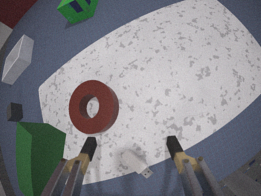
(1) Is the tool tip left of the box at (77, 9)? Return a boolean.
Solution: false
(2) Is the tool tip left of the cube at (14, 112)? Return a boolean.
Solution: false
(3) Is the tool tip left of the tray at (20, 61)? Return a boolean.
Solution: false
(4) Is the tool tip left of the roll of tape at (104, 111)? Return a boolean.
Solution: false
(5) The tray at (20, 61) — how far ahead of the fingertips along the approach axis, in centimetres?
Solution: 13.4 centimetres
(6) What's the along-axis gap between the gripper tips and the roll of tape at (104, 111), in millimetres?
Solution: 22 millimetres
